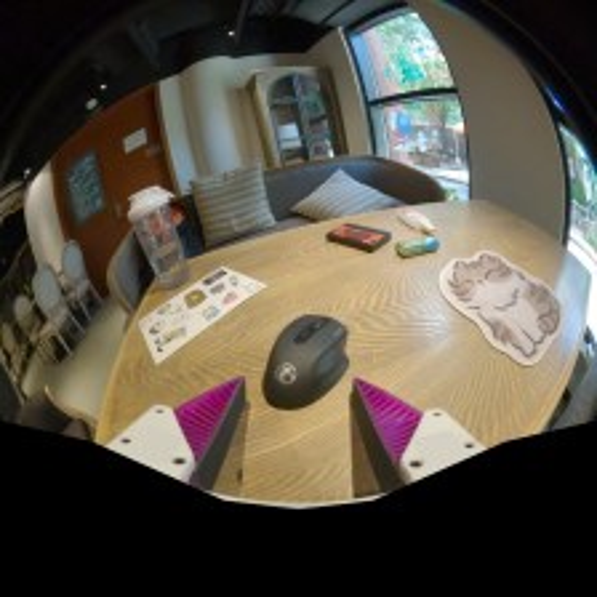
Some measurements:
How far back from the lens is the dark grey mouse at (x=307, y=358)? 0.213 metres.
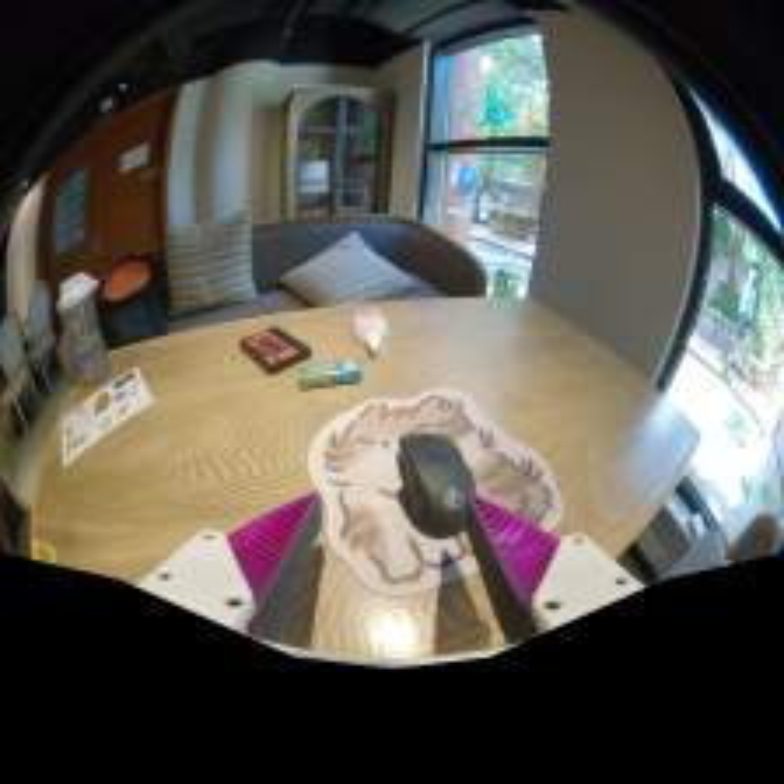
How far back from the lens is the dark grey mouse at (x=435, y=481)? 0.257 metres.
